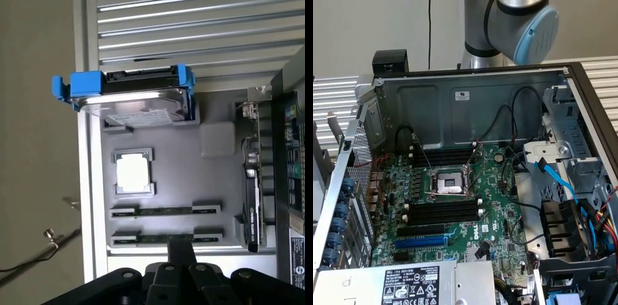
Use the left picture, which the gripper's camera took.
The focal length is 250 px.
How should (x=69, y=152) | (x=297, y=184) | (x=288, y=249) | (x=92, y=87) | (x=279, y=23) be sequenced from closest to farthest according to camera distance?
(x=92, y=87) < (x=297, y=184) < (x=288, y=249) < (x=279, y=23) < (x=69, y=152)

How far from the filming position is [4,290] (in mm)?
1325

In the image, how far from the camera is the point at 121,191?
342 mm

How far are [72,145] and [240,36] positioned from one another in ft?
3.545

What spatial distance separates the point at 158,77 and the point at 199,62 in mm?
174

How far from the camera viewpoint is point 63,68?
1.297 meters

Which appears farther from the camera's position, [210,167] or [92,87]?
[210,167]

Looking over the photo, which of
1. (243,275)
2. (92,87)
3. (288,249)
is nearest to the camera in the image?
(243,275)

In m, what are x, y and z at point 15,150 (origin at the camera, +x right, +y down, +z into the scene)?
(-0.723, -0.008, 1.331)

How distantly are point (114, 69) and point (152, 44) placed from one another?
0.217ft

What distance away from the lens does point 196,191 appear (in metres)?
0.334

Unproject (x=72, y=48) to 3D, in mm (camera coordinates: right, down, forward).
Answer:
(-408, -533, 1294)

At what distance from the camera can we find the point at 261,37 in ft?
1.090

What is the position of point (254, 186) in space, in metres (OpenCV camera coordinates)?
(0.104, 0.035, 0.251)

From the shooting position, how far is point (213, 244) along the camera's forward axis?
312 mm

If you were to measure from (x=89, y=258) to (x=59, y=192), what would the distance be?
990 millimetres

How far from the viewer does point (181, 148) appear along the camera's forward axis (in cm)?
34.0

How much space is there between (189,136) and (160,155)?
0.047m

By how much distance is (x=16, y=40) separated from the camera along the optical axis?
1354 millimetres

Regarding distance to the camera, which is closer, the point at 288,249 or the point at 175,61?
the point at 288,249

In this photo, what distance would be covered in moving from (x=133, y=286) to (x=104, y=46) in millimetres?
352

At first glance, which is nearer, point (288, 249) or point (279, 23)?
point (288, 249)

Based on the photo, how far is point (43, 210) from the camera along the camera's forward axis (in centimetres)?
129.0
